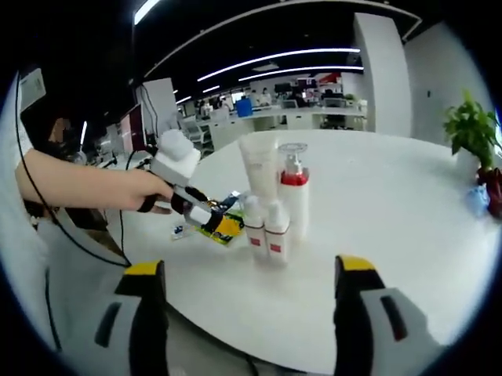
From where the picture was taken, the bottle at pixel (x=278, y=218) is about 19 cm away.
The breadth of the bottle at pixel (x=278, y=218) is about 3 cm.
